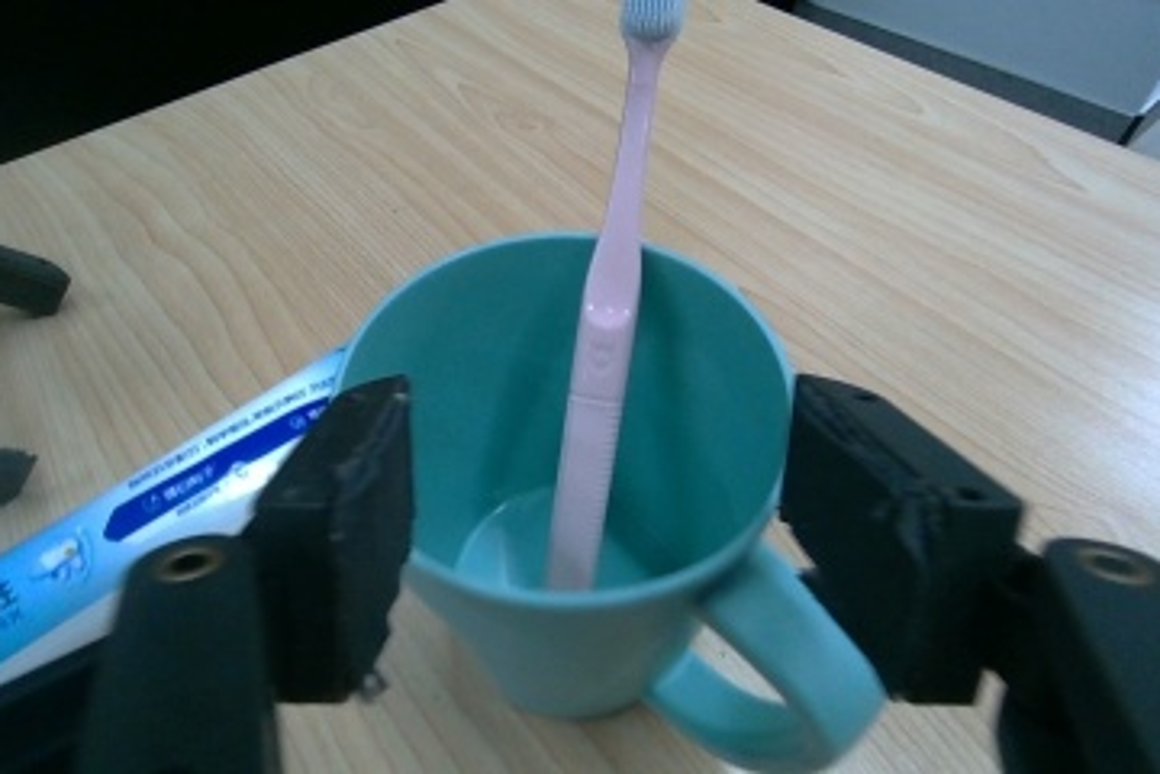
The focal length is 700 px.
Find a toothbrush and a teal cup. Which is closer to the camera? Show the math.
Toothbrush: pixel (581, 498), depth ≈ 15.8 cm
Teal cup: pixel (584, 653), depth ≈ 12.8 cm
Compare the depths: 12.8 < 15.8
Closer to the camera: teal cup
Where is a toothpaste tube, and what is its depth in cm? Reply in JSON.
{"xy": [27, 607], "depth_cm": 18.4}
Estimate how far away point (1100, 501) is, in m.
0.219
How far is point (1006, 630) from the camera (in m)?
0.068
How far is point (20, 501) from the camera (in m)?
0.243
